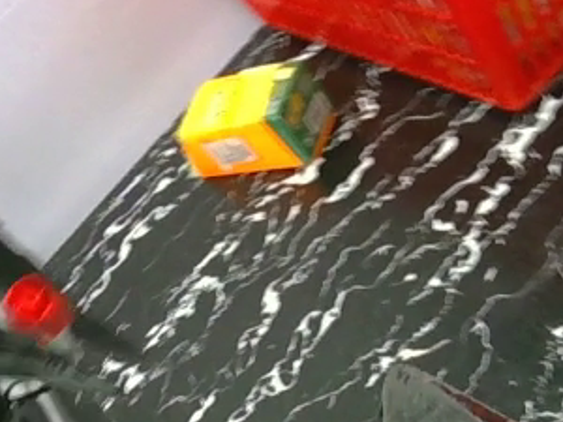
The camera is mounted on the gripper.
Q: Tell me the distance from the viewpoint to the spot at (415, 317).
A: Close to 0.543 meters.
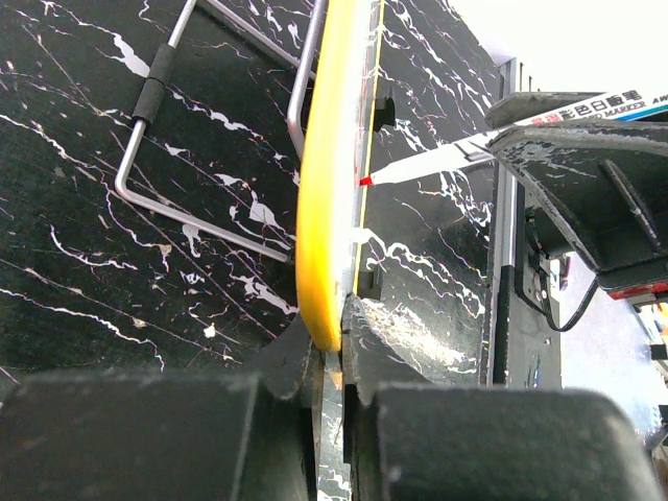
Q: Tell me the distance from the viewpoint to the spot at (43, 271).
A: Close to 0.175 meters.
